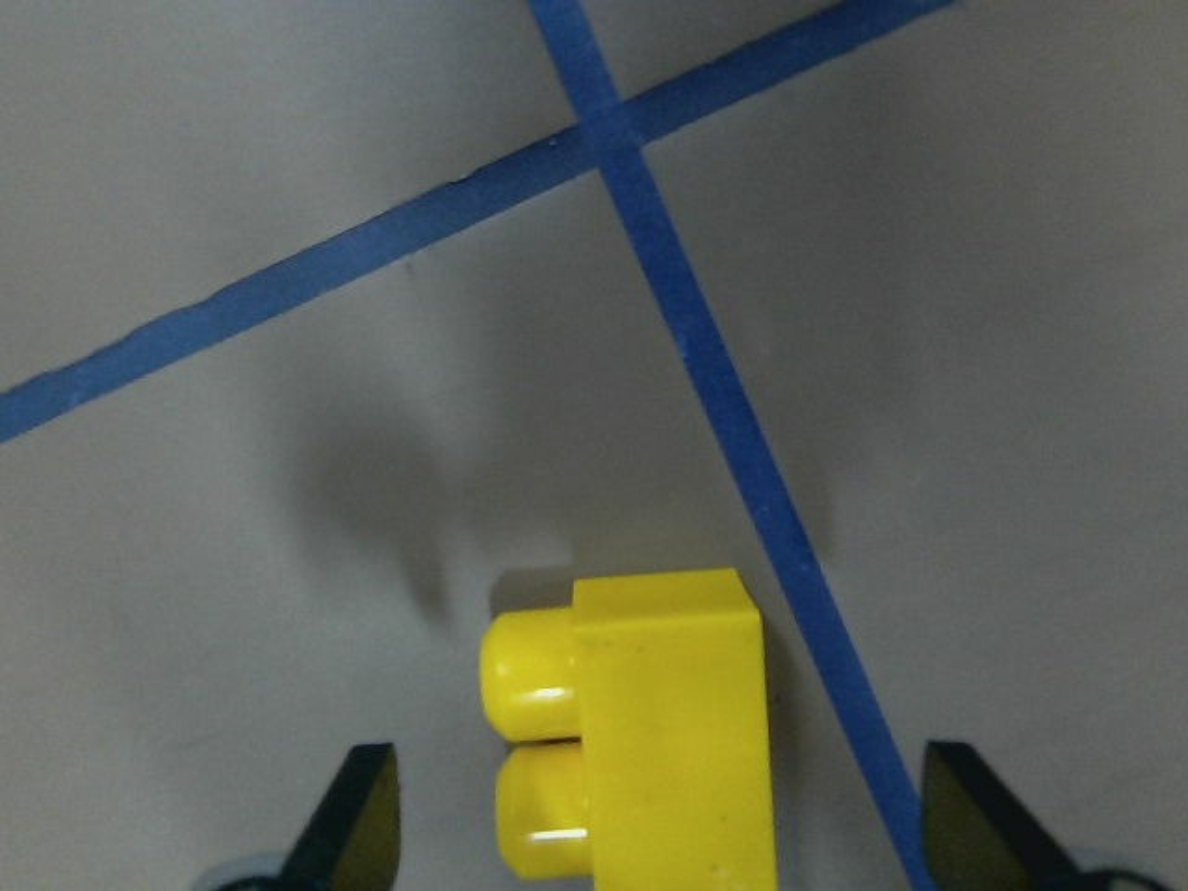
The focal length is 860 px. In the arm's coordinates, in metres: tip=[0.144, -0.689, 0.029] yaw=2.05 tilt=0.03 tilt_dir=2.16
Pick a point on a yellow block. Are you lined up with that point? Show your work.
Yellow block: pixel (650, 724)
Where the gripper would land: (661, 735)
Offset right in the image ≈ -0.002 m
Offset up in the image ≈ 0.002 m
Image right, in the arm's axes = (cos(yaw), sin(yaw)) = (cos(2.05), sin(2.05)) = (-0.461, 0.887)
Image up, in the arm's axes = (-sin(yaw), cos(yaw)) = (-0.887, -0.461)
Move = offset right · image right + offset up · image up = -0.002 · (-0.461, 0.887) + 0.002 · (-0.887, -0.461) = (-0.001, -0.003) m
Goal = tip + move = (0.144, -0.689) + (-0.001, -0.003) = (0.143, -0.692) m
Length of the move = √((-0.001)² + (-0.003)²) = 0.003 m
Lined up (within 0.02 m)? 0.003 < 0.02, so yes
